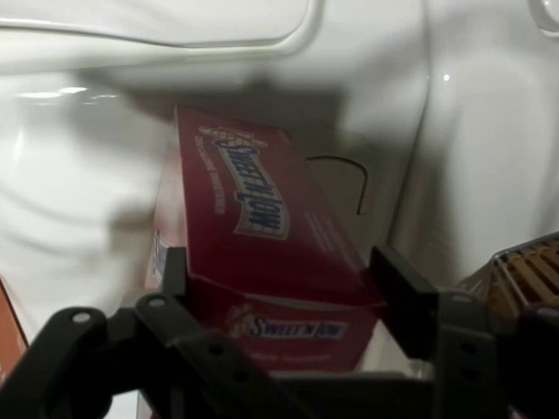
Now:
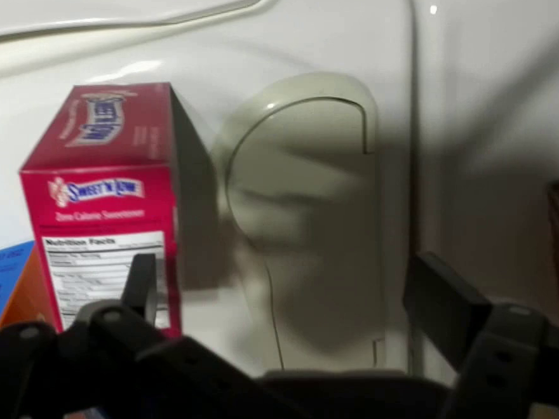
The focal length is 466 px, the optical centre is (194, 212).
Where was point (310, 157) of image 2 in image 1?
hidden
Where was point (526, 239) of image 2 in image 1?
hidden
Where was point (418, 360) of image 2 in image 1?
hidden
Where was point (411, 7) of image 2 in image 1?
[429, 81]
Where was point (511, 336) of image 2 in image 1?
on the gripper
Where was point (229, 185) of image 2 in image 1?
hidden
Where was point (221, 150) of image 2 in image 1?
hidden
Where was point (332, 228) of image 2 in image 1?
hidden
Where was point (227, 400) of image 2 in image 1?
on the gripper
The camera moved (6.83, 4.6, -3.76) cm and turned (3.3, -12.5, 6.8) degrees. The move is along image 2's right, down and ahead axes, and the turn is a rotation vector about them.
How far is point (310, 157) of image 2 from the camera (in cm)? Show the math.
Same point in image 1: hidden, so can't triangulate
Estimated depth ≈ 35.5 cm
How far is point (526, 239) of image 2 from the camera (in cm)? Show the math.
Same point in image 1: hidden, so can't triangulate
Estimated depth ≈ 41.6 cm
